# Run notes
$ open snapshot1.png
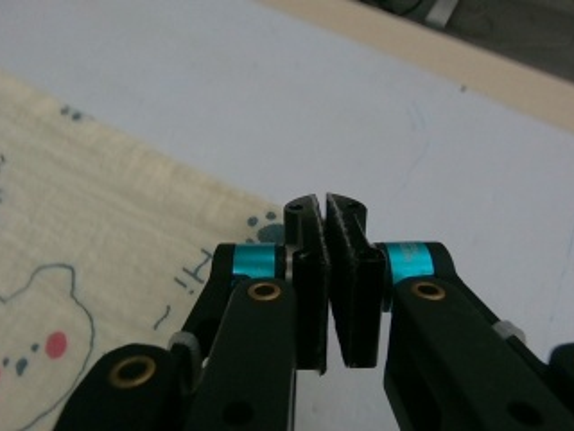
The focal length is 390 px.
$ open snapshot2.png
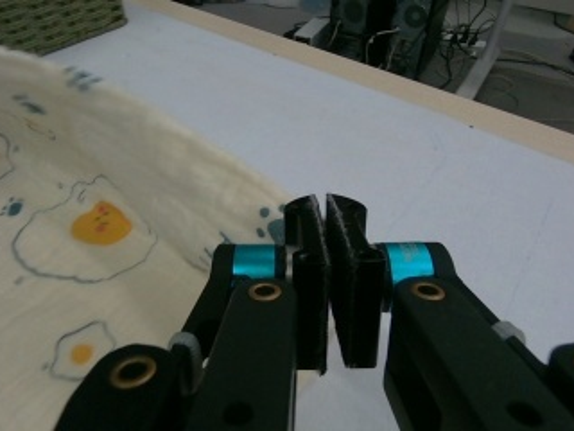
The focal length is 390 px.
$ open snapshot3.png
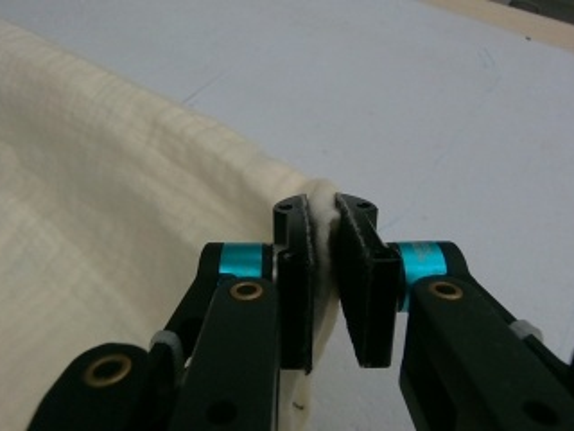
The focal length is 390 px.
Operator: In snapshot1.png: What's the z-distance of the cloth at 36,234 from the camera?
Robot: About 15.3 cm.
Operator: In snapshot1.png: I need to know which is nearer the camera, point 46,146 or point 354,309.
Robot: Point 354,309.
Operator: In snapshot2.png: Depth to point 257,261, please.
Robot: About 8.5 cm.
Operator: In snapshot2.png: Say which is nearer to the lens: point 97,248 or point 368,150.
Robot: Point 97,248.
